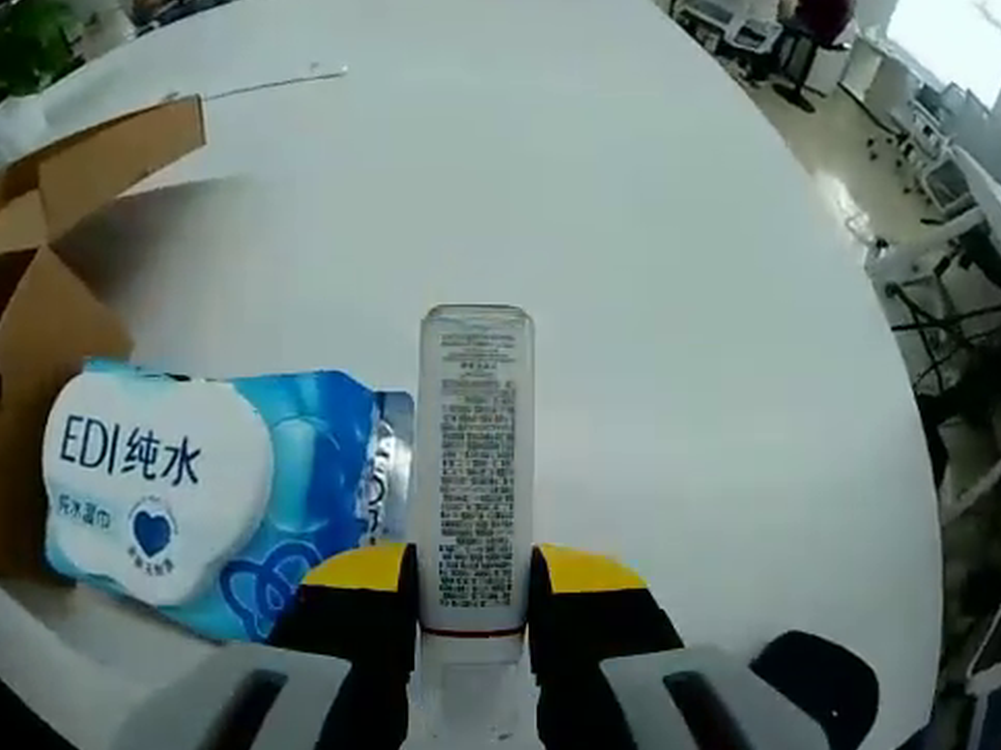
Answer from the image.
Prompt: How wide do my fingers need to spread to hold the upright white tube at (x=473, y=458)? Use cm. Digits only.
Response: 2.7

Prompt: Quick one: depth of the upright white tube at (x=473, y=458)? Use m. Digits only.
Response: 0.097

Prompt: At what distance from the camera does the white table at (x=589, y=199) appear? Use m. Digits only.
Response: 0.260

